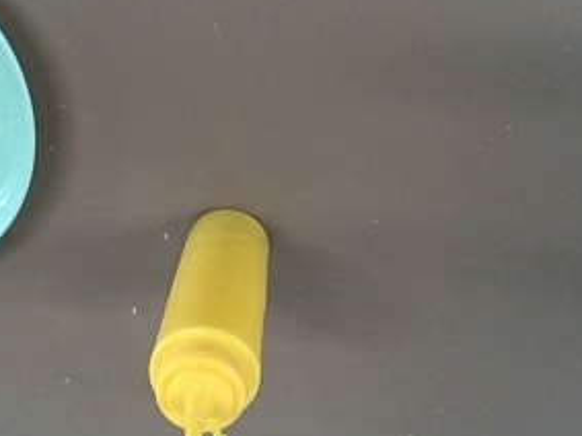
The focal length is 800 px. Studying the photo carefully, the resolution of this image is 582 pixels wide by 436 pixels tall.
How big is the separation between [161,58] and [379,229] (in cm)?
15.5

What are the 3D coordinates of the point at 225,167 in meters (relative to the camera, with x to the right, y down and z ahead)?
(-0.038, -0.029, 0.447)

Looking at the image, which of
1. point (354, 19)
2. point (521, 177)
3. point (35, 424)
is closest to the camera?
point (354, 19)

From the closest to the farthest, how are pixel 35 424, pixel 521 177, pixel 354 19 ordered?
pixel 354 19 → pixel 521 177 → pixel 35 424

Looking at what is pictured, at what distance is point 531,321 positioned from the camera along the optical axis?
1.584ft

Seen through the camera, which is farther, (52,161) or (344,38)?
(52,161)

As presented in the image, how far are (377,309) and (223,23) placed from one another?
0.191 meters

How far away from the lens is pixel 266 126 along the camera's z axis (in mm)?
437

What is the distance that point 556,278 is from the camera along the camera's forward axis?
47.0 centimetres

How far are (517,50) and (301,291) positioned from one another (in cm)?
18.0

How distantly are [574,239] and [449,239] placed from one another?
6.9 centimetres

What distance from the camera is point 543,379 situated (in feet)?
1.641

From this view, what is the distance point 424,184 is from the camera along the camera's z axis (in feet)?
1.468

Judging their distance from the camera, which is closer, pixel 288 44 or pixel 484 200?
pixel 288 44

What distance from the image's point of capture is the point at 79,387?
20.19 inches

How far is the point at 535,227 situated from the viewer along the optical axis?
0.456 m

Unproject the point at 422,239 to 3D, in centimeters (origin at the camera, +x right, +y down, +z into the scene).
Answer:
(7.4, 1.2, 46.1)

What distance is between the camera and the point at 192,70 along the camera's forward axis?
16.75 inches

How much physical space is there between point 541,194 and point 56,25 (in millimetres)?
279

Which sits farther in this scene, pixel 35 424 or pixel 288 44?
pixel 35 424

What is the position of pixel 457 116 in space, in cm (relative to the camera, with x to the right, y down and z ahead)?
(8.7, -5.4, 43.1)

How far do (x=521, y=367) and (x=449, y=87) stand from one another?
0.601 ft

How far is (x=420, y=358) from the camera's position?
0.496 m
